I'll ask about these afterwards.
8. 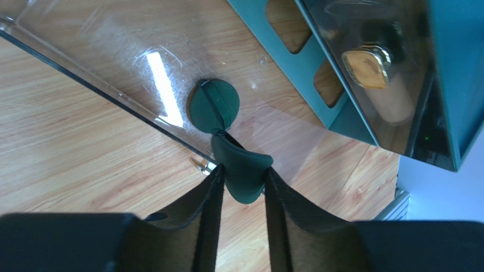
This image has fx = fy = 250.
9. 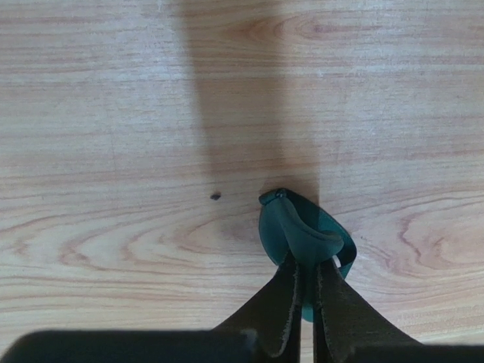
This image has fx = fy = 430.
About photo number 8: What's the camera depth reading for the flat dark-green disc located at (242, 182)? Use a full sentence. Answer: The camera depth at the flat dark-green disc located at (242, 182) is 13.3 centimetres.
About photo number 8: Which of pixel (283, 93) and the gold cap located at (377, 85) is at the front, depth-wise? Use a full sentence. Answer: When pixel (283, 93) and the gold cap located at (377, 85) are compared by distance to the camera, the closer is the gold cap located at (377, 85).
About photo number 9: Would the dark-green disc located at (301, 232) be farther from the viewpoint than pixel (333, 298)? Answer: yes
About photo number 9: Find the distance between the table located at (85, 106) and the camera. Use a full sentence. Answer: The distance from the camera to the table located at (85, 106) is 11.8 centimetres.
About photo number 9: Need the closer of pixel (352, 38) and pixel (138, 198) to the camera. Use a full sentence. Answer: Of pixel (352, 38) and pixel (138, 198), the one in front from the camera's view is pixel (352, 38).
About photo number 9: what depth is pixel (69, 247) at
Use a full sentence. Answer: The range from the camera to pixel (69, 247) is 14.9 centimetres.
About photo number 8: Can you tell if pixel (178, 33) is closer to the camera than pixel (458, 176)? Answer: yes
